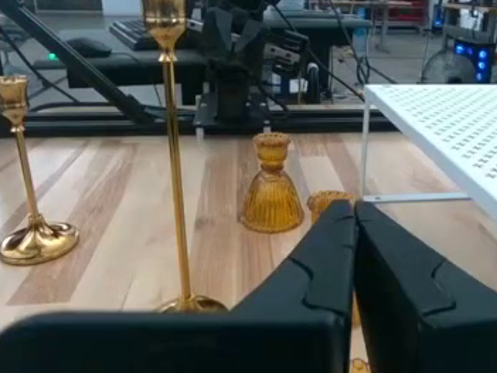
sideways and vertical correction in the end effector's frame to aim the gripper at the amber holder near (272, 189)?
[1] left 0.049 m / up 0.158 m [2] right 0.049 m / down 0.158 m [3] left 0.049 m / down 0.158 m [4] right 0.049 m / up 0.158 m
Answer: 3
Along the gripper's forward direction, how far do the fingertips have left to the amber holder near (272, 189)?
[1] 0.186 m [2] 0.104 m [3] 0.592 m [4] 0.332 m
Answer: 4
